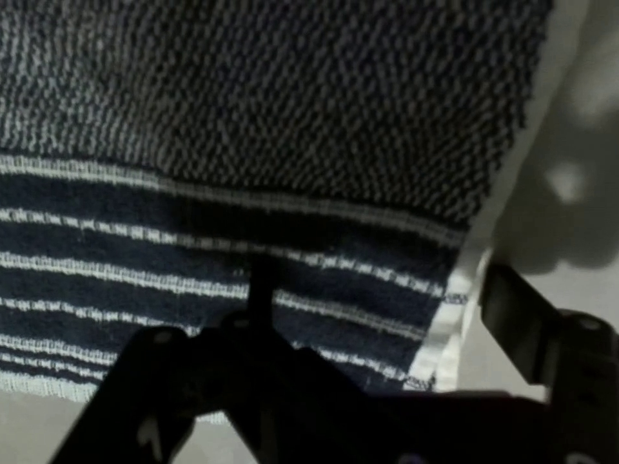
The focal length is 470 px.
deeper object, pixel x=483, y=373 vs pixel x=324, y=158: pixel x=483, y=373
farther one between pixel x=103, y=184 and pixel x=434, y=386: pixel x=434, y=386
pixel x=331, y=186 distance from lens (meters): 0.133
pixel x=478, y=145 depth (from camera) (meters): 0.121
pixel x=510, y=115 distance to camera (meters): 0.116
real distance pixel x=331, y=186 to pixel x=103, y=184 (meters): 0.070
